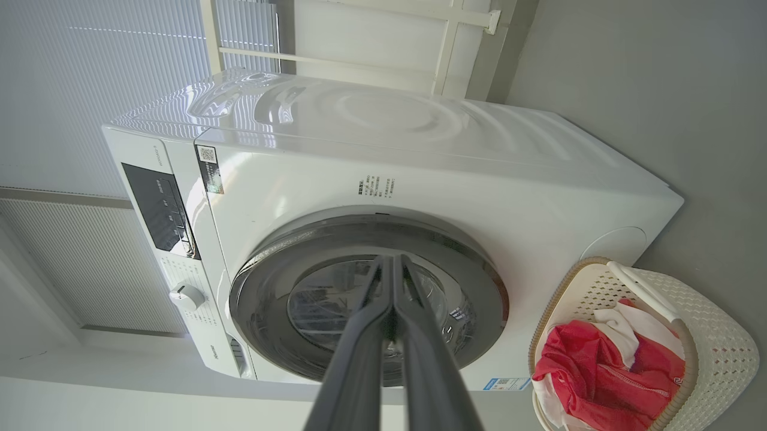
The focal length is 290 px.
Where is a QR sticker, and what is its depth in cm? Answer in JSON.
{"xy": [209, 169], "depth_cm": 39.6}
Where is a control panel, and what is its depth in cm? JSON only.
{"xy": [160, 209], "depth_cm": 43.9}
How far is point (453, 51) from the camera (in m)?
1.21
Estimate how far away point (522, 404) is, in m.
0.81
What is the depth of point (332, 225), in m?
0.39
